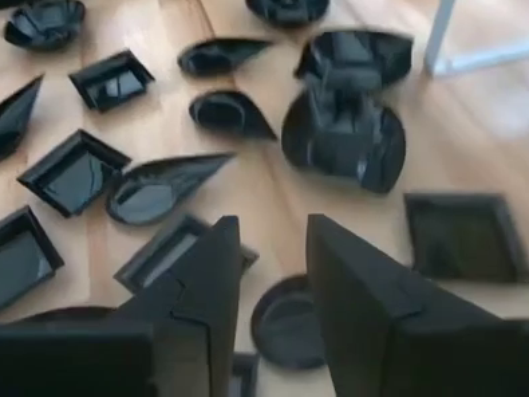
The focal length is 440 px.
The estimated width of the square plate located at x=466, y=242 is 6.2 cm.
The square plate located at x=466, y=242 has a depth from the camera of 26.1 cm.
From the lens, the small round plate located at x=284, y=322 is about 23.6 cm away.
